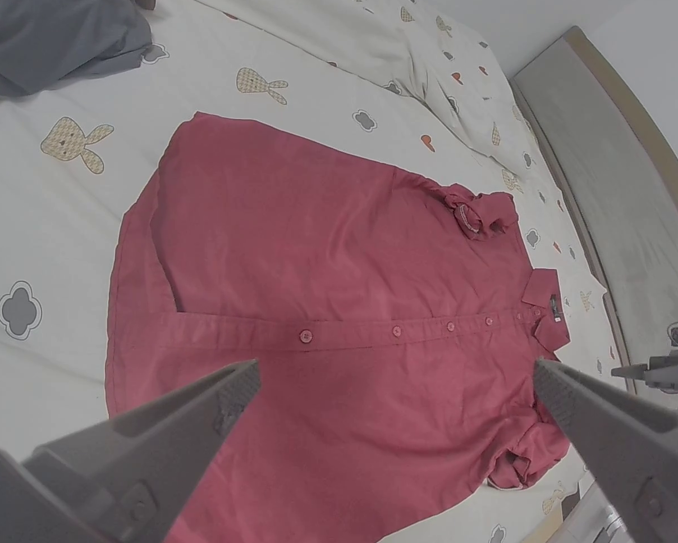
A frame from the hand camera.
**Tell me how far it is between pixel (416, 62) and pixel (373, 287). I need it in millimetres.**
468 millimetres

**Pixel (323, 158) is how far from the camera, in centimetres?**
35.9 centimetres

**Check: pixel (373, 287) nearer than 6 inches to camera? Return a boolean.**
False

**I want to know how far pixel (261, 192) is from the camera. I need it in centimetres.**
31.0 centimetres

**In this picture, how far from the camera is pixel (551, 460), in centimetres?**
28.9 centimetres

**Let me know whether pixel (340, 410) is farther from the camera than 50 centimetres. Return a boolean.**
False

